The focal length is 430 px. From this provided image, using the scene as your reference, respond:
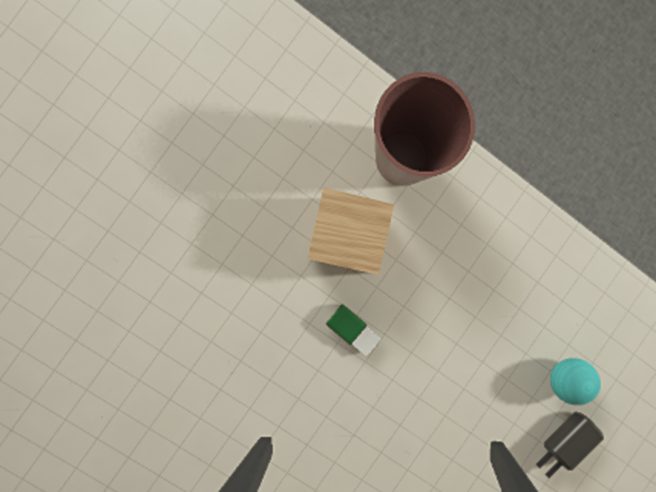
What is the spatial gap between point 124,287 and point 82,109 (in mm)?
142

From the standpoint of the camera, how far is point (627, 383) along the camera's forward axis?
0.354 m

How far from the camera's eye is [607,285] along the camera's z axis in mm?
358

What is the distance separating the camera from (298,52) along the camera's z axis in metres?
0.371

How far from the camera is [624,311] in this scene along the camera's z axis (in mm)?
357

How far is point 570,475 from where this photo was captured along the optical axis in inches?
13.83

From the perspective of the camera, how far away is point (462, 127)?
0.288 metres

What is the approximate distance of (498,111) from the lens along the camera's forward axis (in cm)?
132.0

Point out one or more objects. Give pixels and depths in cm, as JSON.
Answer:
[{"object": "ball", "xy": [575, 382], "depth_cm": 31.9}, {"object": "cup", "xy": [422, 127], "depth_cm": 34.3}, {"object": "plug", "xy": [353, 330], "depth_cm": 34.7}, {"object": "block", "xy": [350, 230], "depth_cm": 31.2}]

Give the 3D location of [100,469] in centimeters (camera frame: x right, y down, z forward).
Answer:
(-18.2, 18.3, 36.0)

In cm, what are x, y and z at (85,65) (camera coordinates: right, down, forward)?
(-18.4, -13.7, 37.4)

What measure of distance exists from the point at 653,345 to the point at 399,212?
266mm

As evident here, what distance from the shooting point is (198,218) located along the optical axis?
0.367 m
